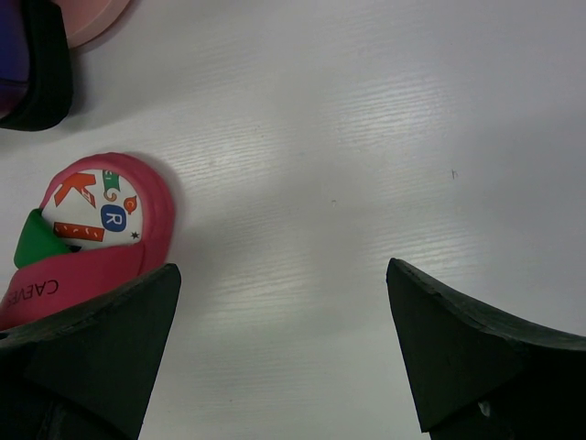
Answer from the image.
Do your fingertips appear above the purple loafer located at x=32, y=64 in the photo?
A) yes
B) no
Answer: B) no
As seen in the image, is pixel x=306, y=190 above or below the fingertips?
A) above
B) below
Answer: A) above
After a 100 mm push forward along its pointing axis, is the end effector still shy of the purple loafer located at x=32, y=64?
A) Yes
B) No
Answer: A) Yes
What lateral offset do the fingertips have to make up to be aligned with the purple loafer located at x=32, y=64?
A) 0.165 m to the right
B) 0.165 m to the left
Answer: B) 0.165 m to the left
